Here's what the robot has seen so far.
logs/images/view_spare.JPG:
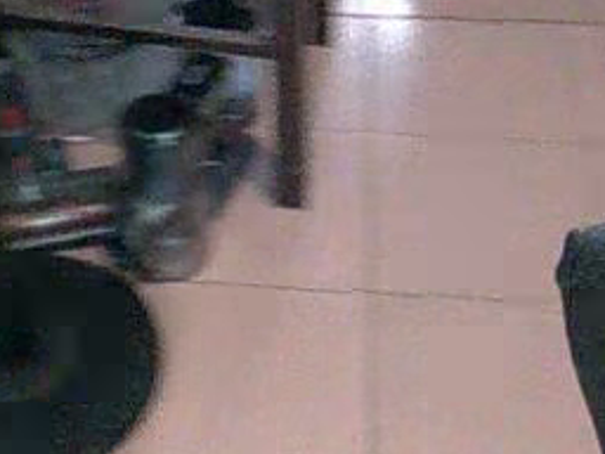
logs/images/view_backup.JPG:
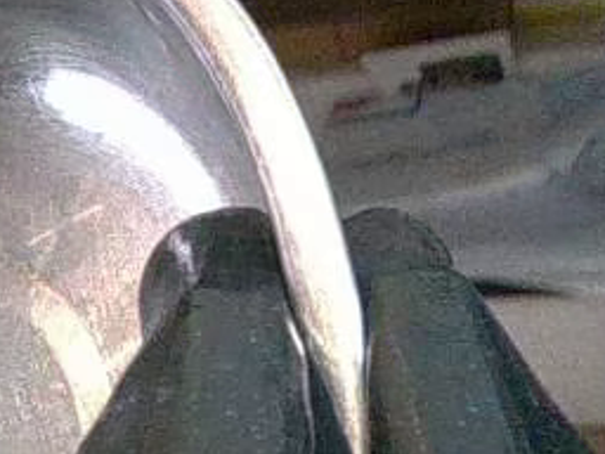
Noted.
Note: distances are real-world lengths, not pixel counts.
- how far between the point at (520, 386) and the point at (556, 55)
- 855 millimetres
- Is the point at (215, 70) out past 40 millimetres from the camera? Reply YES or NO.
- YES
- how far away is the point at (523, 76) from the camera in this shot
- 880 millimetres
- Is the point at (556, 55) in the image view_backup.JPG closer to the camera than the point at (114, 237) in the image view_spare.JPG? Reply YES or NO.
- YES
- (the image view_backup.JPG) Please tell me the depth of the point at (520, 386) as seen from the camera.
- 70 millimetres
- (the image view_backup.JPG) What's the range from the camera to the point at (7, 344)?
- 136 millimetres
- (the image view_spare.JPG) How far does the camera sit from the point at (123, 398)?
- 898 millimetres
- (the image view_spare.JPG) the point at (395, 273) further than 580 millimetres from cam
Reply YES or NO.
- YES
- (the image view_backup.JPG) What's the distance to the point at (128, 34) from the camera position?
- 118 millimetres
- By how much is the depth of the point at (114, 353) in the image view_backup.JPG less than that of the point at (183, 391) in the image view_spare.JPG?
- 801 millimetres
